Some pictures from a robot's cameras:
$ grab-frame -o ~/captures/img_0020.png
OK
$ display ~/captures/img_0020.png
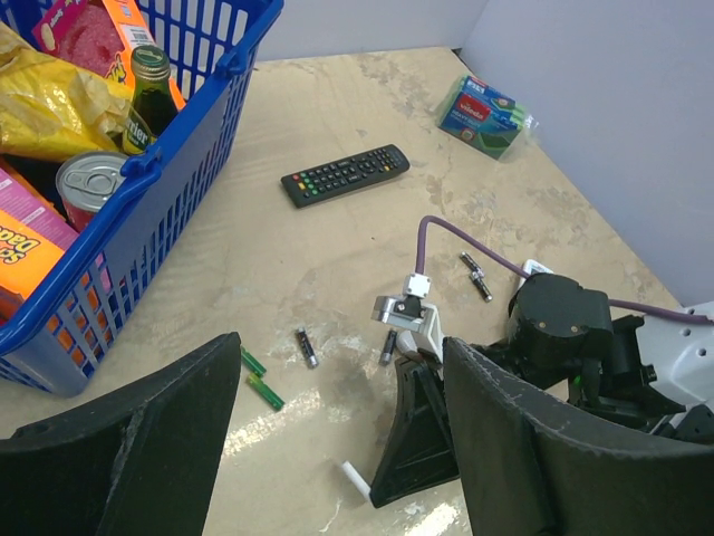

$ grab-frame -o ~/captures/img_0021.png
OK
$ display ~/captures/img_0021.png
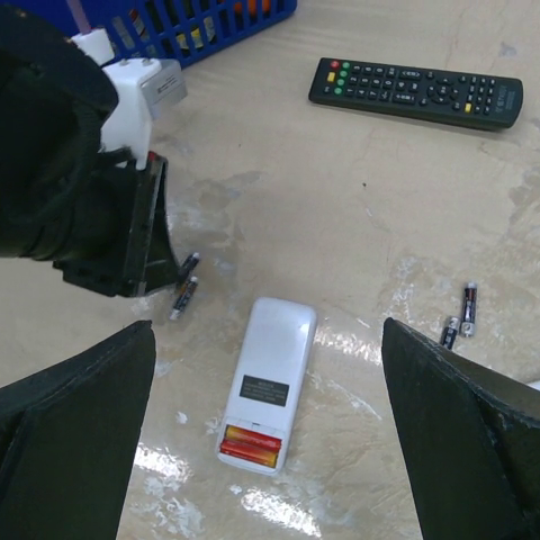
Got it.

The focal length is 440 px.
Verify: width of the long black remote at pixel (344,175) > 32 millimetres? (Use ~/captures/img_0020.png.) Yes
